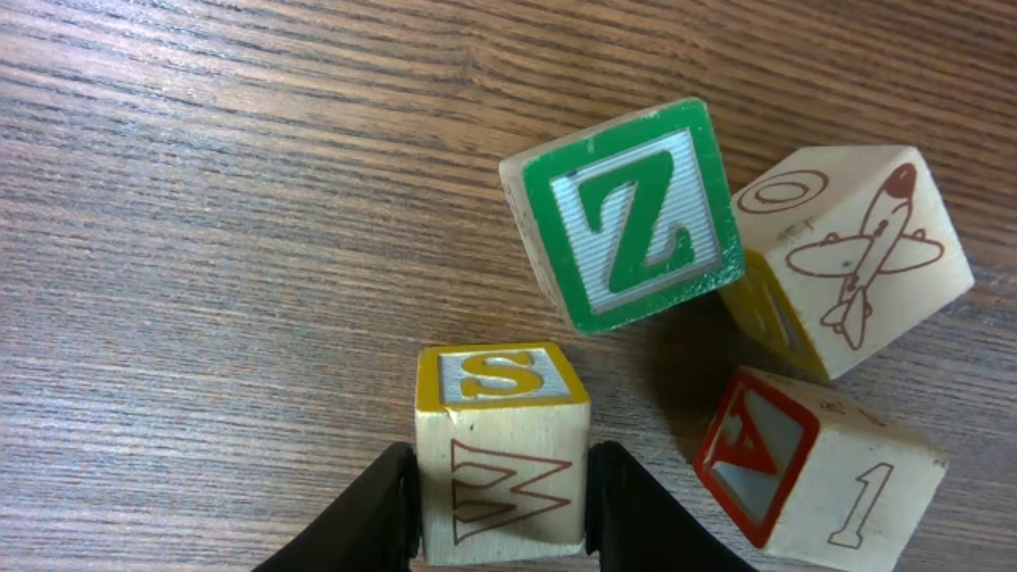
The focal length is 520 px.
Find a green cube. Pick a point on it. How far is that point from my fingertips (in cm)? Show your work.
Where the fingertips would meet: at (503, 470), depth ≈ 9.5 cm
Green cube: at (615, 191), depth ≈ 7.8 cm
Forward = object depth - fingertip depth = 7.8 - 9.5 = -1.7 cm
Right of the fingertips ≈ 1.7 cm
Down from the fingertips ≈ -4.8 cm
Distance = √(forward² + right² + down²) = √((-1.7)² + 1.7² + (-4.8)²) = 5.4 cm
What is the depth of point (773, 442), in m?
0.103
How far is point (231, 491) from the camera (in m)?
0.116
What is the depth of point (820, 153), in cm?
10.1
